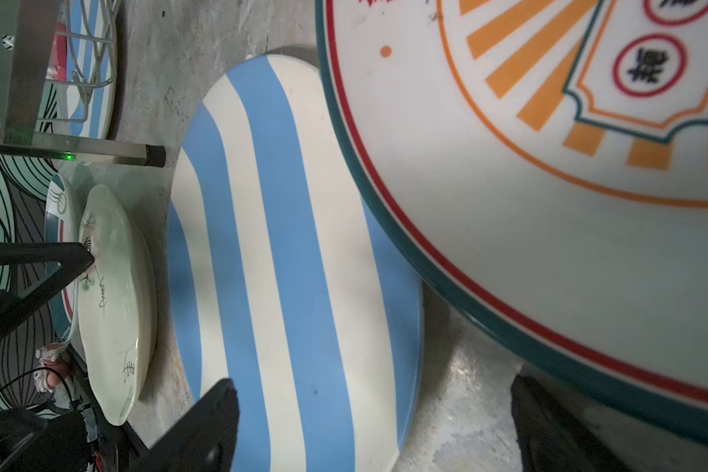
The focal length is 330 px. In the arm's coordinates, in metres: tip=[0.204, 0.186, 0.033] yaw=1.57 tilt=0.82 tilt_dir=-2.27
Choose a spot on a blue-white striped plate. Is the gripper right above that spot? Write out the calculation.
Blue-white striped plate: pixel (291, 274)
Spot straight below the gripper: (407, 371)
Error right in the image ≈ -0.071 m
Error up in the image ≈ 0.021 m
Image right, in the arm's axes = (cos(yaw), sin(yaw)) = (cos(1.57), sin(1.57)) = (0.001, 1.000)
Image up, in the arm's axes = (-sin(yaw), cos(yaw)) = (-1.000, 0.001)
Move = error right × image right + error up × image up = -0.071 × (0.001, 1.000) + 0.021 × (-1.000, 0.001) = (-0.021, -0.071) m
Goal = tip + move = (0.204, 0.186) + (-0.021, -0.071) = (0.183, 0.115) m
Distance to move = √((-0.021)² + (-0.071)²) = 0.074 m
Lined up (within 0.02 m)? 0.074 ≥ 0.02, so no
